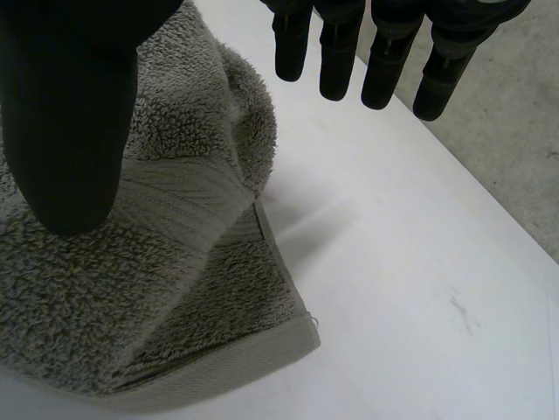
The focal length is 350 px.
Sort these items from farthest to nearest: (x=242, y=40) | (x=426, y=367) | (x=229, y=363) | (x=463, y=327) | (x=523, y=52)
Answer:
(x=523, y=52), (x=242, y=40), (x=463, y=327), (x=426, y=367), (x=229, y=363)

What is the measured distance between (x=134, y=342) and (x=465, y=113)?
63.5cm

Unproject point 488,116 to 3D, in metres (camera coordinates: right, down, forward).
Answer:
(0.356, -0.151, 0.572)

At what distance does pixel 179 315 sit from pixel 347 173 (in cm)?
23.0

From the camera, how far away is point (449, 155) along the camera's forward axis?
60.4 cm

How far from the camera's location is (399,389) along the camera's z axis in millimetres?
206

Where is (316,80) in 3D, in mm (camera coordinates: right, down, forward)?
(51, -161, 436)

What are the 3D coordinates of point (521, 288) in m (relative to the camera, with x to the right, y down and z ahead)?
(0.295, 0.098, 0.410)

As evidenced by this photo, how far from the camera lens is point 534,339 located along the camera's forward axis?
1.130 ft

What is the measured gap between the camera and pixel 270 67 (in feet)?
1.24

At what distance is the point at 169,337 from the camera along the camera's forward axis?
13.7 centimetres

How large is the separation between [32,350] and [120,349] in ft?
0.09

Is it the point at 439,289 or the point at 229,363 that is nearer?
the point at 229,363

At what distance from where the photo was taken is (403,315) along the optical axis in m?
0.25

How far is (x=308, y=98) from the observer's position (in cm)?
38.8

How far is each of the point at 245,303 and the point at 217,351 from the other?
0.03 metres

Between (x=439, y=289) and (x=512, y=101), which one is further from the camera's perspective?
(x=512, y=101)

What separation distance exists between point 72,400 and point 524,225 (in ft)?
2.25

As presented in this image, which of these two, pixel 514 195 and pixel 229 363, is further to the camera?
pixel 514 195

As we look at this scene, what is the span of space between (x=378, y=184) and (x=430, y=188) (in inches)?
4.73

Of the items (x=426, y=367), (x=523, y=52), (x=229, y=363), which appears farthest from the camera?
(x=523, y=52)

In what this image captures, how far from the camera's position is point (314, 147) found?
326 millimetres

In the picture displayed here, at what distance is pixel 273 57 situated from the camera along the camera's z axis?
0.40 m
